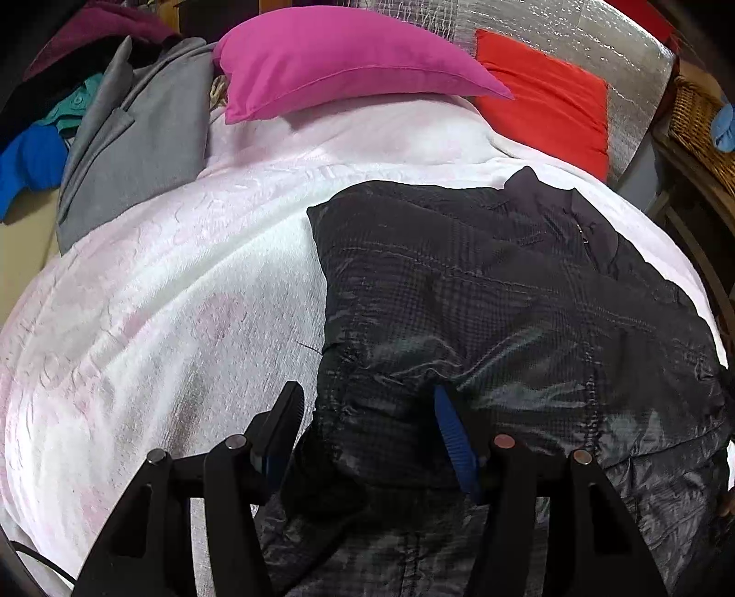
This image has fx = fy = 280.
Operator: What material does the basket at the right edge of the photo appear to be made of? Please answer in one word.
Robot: Wicker
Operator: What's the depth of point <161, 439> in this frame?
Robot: 12.0 cm
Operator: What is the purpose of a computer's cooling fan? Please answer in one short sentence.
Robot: It moves air through the computer to prevent its components from overheating.
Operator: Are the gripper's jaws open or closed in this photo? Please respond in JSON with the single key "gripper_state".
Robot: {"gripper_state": "open"}
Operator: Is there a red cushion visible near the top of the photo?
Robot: Yes, there is.
